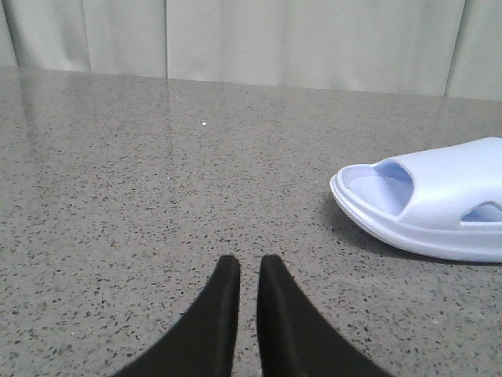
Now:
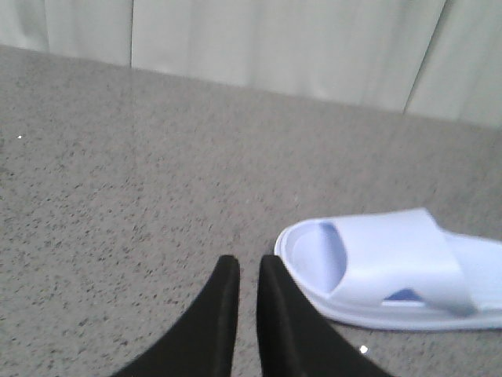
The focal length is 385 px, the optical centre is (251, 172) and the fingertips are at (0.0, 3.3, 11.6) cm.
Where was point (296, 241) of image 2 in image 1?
[352, 180]
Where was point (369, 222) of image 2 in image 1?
[433, 153]
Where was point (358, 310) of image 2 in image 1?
[433, 234]
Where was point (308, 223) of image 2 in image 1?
[363, 166]
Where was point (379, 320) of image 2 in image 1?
[460, 248]
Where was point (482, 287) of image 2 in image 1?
out of view
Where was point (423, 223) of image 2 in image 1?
[497, 148]
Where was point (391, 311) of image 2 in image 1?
[474, 233]
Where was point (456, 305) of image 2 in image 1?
out of view
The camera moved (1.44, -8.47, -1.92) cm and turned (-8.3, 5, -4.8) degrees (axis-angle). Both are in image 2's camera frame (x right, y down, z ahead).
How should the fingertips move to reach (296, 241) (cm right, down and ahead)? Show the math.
In image 1: (352, 180)
Lens distortion: small
Without the rotation = (352, 180) rotated by (8.3, -5, 4.8) degrees = (319, 131)
Parallax in y = 131 - 241 = -110 px
Pixels from centre = 131 - 172 = -41 px
Depth = (focal length * move down - pixels from centre * move ahead) / parallax = (385 * (-8.47) - (-41) * (-1.92)) / (-110) = (-3260.95 - 78.72) / (-110) = -3339.67 / (-110) = 30.4 cm
Right of the camera = (x - centre x) * depth / focal length = (296 - 251) * 30.4 / 385 = 3.6 cm
Down from the camera = (y - centre y) * depth / focal length = (241 - 172) * 30.4 / 385 = 5.4 cm
Offset = (right, down, depth) - fingertips = (3.6, 5.4, 30.4) - (0.0, 3.3, 11.6) = (3.6, 2.1, 18.8) cm
Would closing now pinch that exact spot? no
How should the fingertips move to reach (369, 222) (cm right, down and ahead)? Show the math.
In image 1: (433, 153)
Lens distortion: small
Without the rotation = (433, 153) rotated by (8.3, -5, 4.8) degrees = (399, 112)
Parallax in y = 112 - 222 = -110 px
Pixels from centre = 112 - 172 = -60 px
Depth = (focal length * move down - pixels from centre * move ahead) / parallax = (385 * (-8.47) - (-60) * (-1.92)) / (-110) = (-3260.95 - 115.2) / (-110) = -3376.15 / (-110) = 30.7 cm
Right of the camera = (x - centre x) * depth / focal length = (369 - 251) * 30.7 / 385 = 9.4 cm
Down from the camera = (y - centre y) * depth / focal length = (222 - 172) * 30.7 / 385 = 4.0 cm
Offset = (right, down, depth) - fingertips = (9.4, 4.0, 30.7) - (0.0, 3.3, 11.6) = (9.4, 0.7, 19.1) cm
Would closing now pinch that exact spot? no
